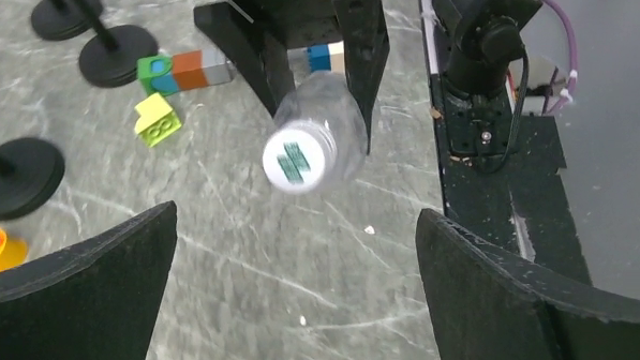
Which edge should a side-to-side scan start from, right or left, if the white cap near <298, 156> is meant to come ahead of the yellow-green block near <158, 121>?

right

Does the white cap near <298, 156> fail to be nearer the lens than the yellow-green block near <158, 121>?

no

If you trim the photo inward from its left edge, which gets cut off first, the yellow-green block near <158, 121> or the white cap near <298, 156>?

the yellow-green block

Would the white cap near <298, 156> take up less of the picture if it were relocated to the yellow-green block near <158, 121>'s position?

yes

